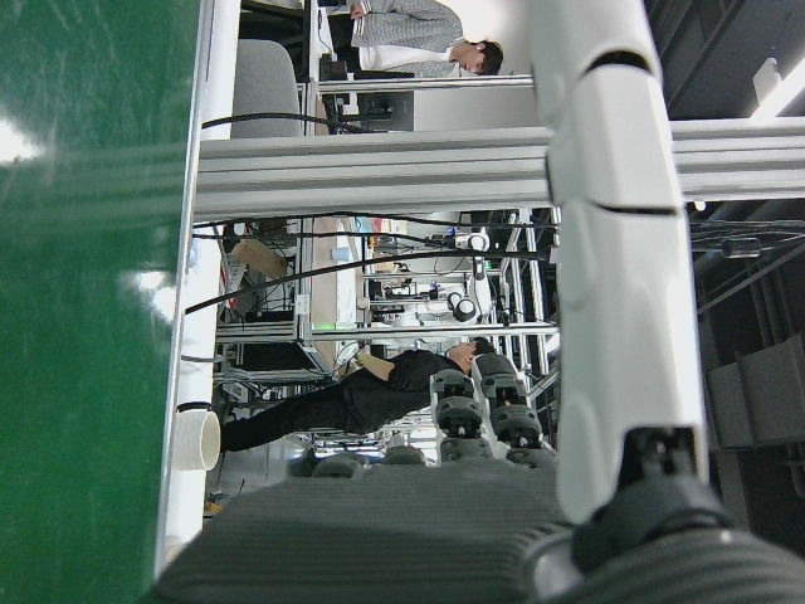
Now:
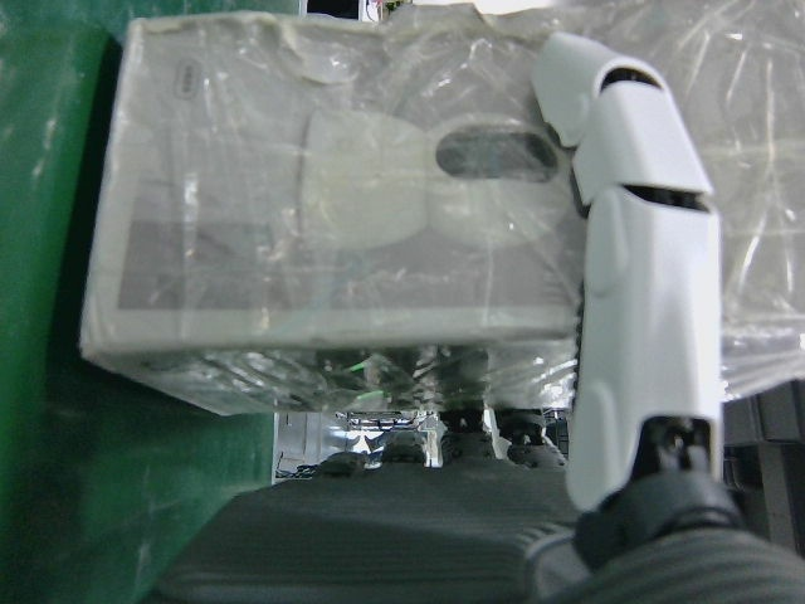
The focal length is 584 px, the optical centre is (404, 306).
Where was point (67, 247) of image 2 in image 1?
out of view
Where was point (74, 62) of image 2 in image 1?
out of view
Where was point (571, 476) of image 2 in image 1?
on the gripper
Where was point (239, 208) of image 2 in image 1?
out of view
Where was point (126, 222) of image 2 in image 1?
out of view
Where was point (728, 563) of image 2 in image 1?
on the gripper
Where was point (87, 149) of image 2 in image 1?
out of view
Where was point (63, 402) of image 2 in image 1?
out of view
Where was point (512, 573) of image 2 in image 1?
on the gripper
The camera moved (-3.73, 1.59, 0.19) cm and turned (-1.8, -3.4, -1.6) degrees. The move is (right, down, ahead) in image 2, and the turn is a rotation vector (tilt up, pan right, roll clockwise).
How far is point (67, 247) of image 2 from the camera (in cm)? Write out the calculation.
Same point in image 1: out of view, so can't triangulate
Estimated depth ≈ 9.5 cm
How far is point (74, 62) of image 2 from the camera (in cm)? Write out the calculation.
Same point in image 1: out of view, so can't triangulate
Estimated depth ≈ 9.6 cm
